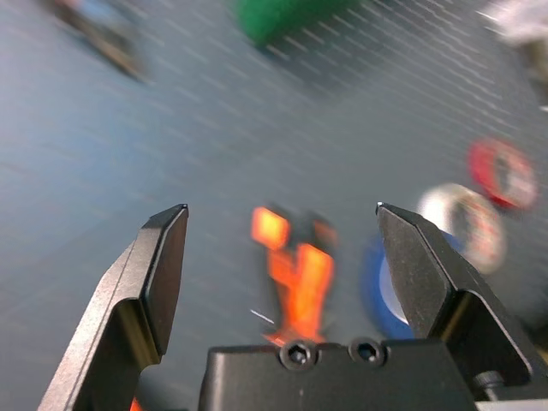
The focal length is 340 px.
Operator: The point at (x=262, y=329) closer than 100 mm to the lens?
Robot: No.
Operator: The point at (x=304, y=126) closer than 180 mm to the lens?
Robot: No.
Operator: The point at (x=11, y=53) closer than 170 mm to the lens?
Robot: No.
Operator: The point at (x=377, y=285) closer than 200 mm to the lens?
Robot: No.
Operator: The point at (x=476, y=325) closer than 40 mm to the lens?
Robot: No.
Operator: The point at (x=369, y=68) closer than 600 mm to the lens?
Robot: Yes.
